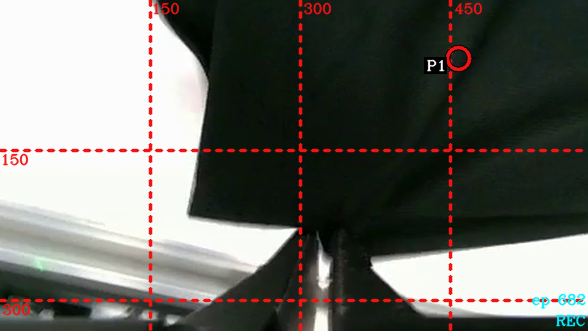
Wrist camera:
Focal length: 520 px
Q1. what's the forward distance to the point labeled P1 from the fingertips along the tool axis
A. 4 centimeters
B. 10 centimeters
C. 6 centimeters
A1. C.

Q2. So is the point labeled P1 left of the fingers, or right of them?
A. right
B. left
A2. A.

